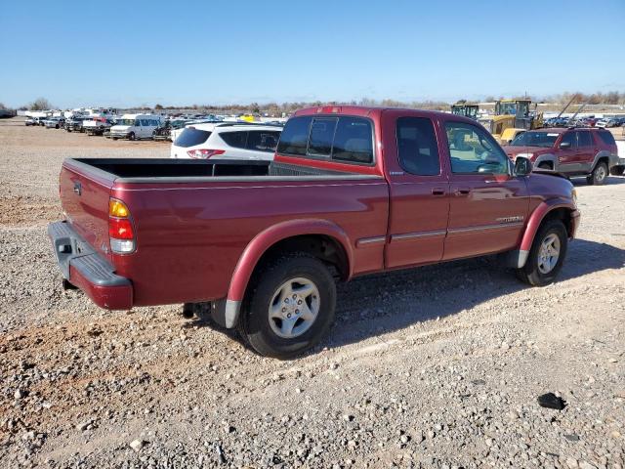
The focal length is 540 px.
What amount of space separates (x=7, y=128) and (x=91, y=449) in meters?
60.5

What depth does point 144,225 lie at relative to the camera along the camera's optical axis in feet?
11.2

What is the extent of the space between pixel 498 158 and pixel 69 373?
4.46 metres

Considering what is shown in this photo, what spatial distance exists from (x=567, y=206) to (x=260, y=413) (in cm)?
465

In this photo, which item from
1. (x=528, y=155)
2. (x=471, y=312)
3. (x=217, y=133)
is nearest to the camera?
(x=471, y=312)

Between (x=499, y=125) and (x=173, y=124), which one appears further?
(x=173, y=124)

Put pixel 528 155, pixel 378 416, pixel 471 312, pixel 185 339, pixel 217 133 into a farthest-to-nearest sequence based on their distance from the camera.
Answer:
pixel 528 155
pixel 217 133
pixel 471 312
pixel 185 339
pixel 378 416

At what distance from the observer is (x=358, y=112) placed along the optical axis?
496cm

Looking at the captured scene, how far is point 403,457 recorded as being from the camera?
3102 millimetres

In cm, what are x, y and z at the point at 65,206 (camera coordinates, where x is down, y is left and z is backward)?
(-24, 216, -473)

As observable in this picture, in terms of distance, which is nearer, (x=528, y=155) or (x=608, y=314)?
(x=608, y=314)

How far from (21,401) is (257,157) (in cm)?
1011

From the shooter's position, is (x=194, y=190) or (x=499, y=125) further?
(x=499, y=125)

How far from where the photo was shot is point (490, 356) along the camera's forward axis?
14.6 ft

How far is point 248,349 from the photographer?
443cm

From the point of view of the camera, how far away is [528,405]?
371 centimetres

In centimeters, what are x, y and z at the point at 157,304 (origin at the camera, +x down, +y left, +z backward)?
(47, 104, -365)

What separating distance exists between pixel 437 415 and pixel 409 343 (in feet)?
3.66

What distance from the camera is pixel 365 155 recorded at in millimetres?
4832

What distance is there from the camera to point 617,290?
20.5 feet

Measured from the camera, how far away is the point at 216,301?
398cm

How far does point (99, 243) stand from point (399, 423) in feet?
7.76

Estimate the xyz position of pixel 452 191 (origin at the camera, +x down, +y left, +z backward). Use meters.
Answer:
(-0.40, -1.32, -5.10)
